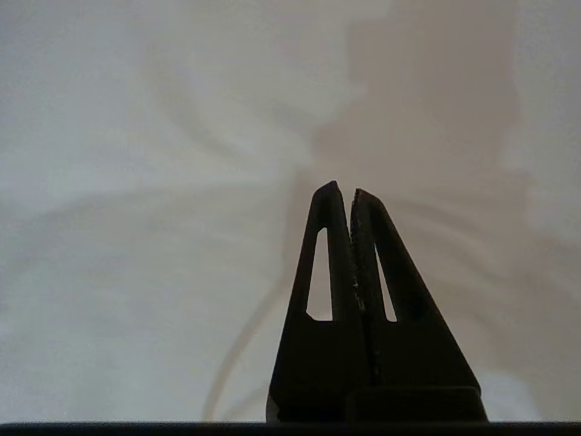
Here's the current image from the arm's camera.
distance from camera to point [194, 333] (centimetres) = 23.5
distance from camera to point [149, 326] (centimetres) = 24.1
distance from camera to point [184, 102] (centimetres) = 26.6
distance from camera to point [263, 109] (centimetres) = 25.2
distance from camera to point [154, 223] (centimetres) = 25.3
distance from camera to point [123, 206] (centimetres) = 26.0
